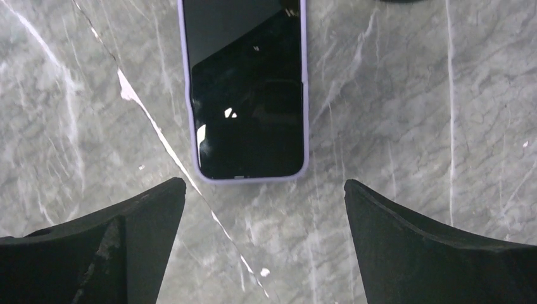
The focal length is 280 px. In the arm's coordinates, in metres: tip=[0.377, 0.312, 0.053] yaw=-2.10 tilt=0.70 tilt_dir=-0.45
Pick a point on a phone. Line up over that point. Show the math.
Phone: at (247, 95)
Where the gripper would land: (268, 169)
Offset right in the image ≈ -0.014 m
Offset up in the image ≈ 0.049 m
Image right, in the arm's axes = (cos(yaw), sin(yaw)) = (cos(-2.10), sin(-2.10)) = (-0.505, -0.863)
Image up, in the arm's axes = (-sin(yaw), cos(yaw)) = (0.863, -0.505)
Move = offset right * image right + offset up * image up = -0.014 * (-0.505, -0.863) + 0.049 * (0.863, -0.505) = (0.049, -0.013) m
Target = tip + move = (0.377, 0.312) + (0.049, -0.013) = (0.426, 0.299) m
Distance to move = sqrt(0.049^2 + (-0.013)^2) = 0.051 m
Lined up already (within 0.02 m)? 0.051 >= 0.02, so no
